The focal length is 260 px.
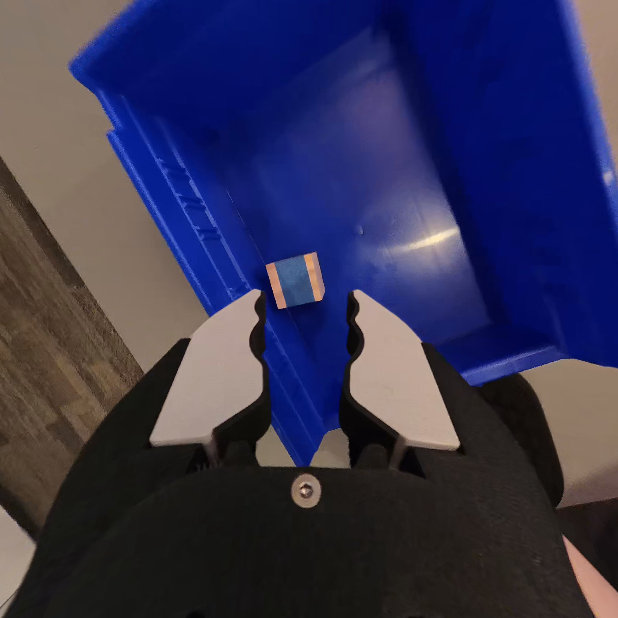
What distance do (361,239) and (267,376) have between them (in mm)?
185

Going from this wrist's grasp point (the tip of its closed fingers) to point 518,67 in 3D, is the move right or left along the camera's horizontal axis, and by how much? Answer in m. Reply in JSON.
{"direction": "right", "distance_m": 0.106}

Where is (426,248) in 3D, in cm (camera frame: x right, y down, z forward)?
(10.3, -5.3, 22.7)

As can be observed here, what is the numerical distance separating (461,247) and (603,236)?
0.097 meters

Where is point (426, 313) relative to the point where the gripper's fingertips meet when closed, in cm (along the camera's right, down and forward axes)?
(11.0, 1.2, 9.7)

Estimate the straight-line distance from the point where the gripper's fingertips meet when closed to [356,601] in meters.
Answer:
0.118

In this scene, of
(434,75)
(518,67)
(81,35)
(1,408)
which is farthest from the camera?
(1,408)

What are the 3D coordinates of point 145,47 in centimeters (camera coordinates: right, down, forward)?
(-8.8, -14.1, 14.0)

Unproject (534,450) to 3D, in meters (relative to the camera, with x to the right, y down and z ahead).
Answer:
(0.213, 0.134, 0.245)

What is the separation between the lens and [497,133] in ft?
0.521

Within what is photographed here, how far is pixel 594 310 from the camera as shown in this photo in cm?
15.4

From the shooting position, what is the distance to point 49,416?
1.374 metres

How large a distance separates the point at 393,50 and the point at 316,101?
0.065m

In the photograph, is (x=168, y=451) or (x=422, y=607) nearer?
(x=422, y=607)

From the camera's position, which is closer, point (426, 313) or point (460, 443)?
point (460, 443)

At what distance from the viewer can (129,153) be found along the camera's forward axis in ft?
0.482

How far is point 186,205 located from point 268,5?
12.7 cm

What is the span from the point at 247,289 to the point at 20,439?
214.1cm

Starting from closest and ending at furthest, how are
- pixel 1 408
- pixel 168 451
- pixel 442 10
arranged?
pixel 168 451 < pixel 442 10 < pixel 1 408

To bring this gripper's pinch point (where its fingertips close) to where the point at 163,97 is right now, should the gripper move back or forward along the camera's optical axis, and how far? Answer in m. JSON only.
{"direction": "forward", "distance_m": 0.026}

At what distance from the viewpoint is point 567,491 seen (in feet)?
0.885

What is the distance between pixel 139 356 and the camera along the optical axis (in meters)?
0.301

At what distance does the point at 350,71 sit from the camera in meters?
0.203

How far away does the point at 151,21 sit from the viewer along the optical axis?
131mm

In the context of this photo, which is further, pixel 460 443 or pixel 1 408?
pixel 1 408

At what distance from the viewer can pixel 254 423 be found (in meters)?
0.070

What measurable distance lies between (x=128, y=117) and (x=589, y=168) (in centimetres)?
24.8
